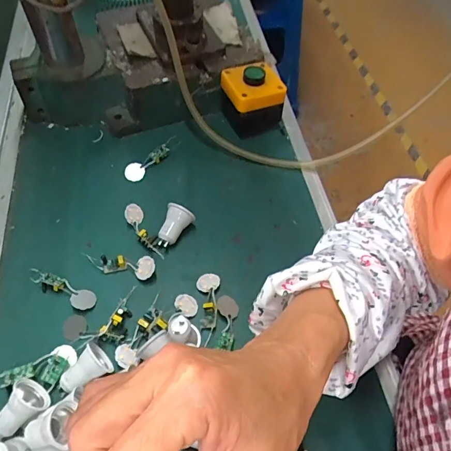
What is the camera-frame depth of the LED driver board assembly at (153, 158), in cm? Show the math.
Edges: (124, 169), (175, 137)
Real span across the view: about 8.0 cm
Span in the image = sqrt((175 - 124)^2 + (169 - 137)^2) = 60 px
Focal length: about 400 px
Distance from the camera = focal length * real span / span in the image = 400 * 8.0 / 60 = 53.3 cm
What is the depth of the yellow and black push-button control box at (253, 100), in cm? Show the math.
Edges: (252, 63), (252, 136)
Real span across the view: about 9.9 cm
Span in the image = 136 - 63 = 73 px
Distance from the camera = focal length * real span / span in the image = 400 * 9.9 / 73 = 54.2 cm
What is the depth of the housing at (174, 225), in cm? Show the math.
Edges: (180, 205), (166, 247)
Real span across the view: about 5.1 cm
Span in the image = sqrt((180 - 166)^2 + (247 - 205)^2) = 44 px
Distance from the camera = focal length * real span / span in the image = 400 * 5.1 / 44 = 46.4 cm
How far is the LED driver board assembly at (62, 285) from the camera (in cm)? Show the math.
Edges: (30, 271), (96, 302)
Real span across the view: about 7.5 cm
Span in the image = sqrt((96 - 30)^2 + (302 - 271)^2) = 73 px
Distance from the camera = focal length * real span / span in the image = 400 * 7.5 / 73 = 41.1 cm
